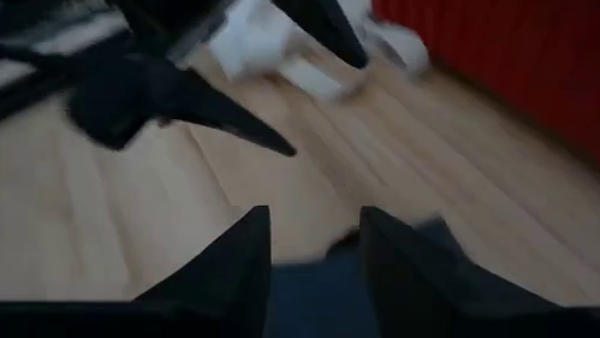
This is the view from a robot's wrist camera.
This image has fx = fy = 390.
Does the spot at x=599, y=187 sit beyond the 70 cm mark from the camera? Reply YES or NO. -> NO
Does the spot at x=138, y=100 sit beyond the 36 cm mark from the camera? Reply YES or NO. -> NO
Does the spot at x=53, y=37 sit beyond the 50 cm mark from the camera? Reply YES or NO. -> YES
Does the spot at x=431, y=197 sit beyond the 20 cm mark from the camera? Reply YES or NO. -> YES
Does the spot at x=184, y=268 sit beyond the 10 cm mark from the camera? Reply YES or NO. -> NO
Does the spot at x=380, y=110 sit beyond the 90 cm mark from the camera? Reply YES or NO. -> NO
